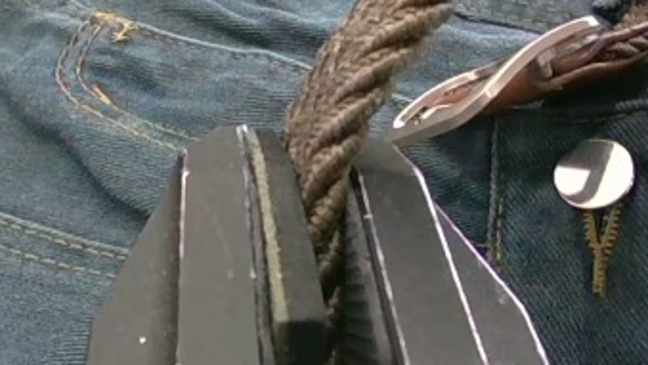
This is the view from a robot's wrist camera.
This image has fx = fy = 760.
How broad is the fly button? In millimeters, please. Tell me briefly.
The width of the fly button is 18mm.
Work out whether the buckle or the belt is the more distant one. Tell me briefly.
Comparing the buckle with the belt, the object at greater depth is the buckle.
